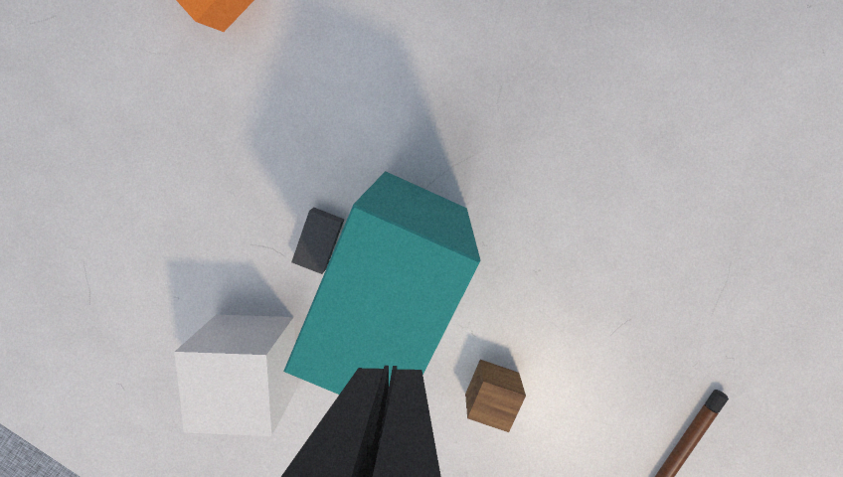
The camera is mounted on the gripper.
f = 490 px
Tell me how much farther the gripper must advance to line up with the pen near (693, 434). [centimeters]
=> 15.5 cm
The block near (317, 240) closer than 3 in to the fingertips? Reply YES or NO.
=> NO
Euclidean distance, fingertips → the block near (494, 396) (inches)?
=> 6.7 in
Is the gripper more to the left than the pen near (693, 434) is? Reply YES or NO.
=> YES
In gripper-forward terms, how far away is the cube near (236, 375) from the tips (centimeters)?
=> 11.7 cm
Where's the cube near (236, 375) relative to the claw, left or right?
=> left
